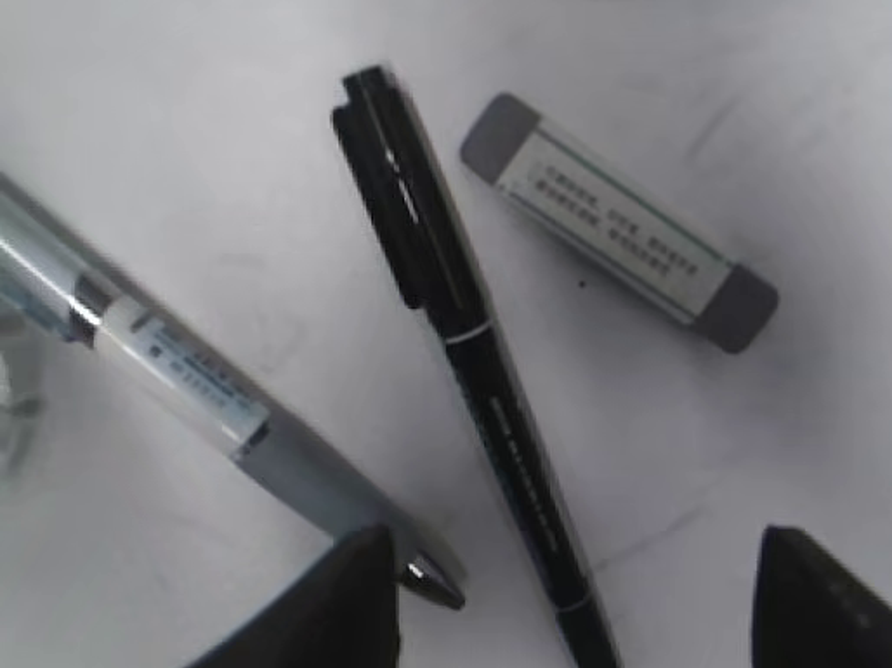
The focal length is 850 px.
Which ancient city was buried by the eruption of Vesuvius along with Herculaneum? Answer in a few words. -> The Roman city of Pompeii
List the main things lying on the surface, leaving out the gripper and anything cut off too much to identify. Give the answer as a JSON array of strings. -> ["black pen", "silver-grey pen", "eraser with grey ends"]
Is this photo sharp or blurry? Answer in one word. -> Blurry
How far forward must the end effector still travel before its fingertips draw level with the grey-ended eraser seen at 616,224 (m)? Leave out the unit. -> 0.055
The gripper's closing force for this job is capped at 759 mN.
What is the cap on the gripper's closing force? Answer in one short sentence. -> The closing force is capped at 759 mN.
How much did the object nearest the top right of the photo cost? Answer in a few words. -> Can't tell from the photo.
